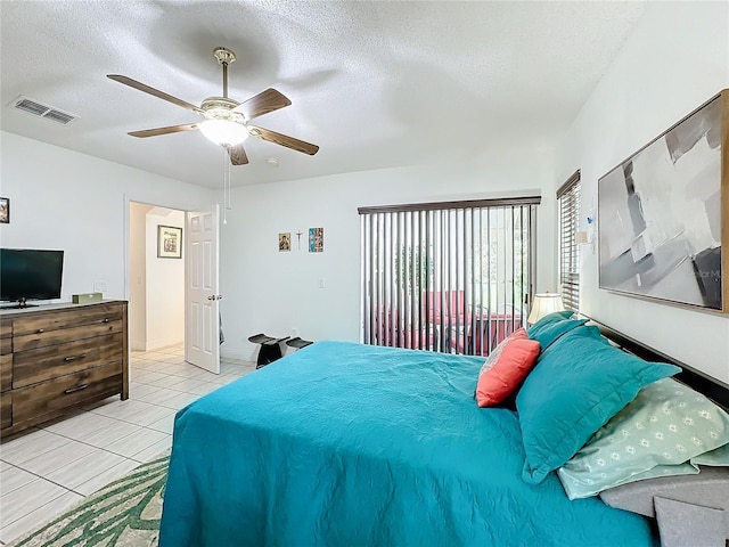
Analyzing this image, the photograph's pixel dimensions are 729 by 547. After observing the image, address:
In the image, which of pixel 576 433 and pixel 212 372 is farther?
pixel 212 372

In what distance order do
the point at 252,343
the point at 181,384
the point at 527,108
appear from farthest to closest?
the point at 252,343
the point at 181,384
the point at 527,108

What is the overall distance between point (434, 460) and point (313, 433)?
0.48 m

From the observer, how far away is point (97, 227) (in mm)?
3672

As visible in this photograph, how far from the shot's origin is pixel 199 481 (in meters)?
1.47

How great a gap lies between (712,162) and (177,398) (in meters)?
4.27

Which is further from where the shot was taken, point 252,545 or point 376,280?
point 376,280

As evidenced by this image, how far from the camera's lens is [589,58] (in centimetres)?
187

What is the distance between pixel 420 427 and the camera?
1344mm

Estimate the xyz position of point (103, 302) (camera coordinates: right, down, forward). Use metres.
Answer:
(-2.59, 0.29, 3.30)

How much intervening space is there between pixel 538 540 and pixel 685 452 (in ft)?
1.55

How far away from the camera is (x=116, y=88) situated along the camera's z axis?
7.20 ft

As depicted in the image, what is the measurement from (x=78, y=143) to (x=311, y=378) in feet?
10.9

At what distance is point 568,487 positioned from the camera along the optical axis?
3.29ft

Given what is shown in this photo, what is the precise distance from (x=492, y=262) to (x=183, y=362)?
4.38 m

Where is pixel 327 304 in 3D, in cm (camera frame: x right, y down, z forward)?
(-50, 42, 446)

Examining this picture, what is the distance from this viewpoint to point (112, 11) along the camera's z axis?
1553mm

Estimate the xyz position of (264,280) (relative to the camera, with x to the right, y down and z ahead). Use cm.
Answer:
(-145, 11, 486)

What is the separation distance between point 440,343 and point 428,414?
246cm

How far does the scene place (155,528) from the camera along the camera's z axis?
175cm

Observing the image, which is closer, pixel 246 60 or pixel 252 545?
pixel 252 545

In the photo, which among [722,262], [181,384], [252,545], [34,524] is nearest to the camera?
[722,262]

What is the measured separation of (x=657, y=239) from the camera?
4.47 ft
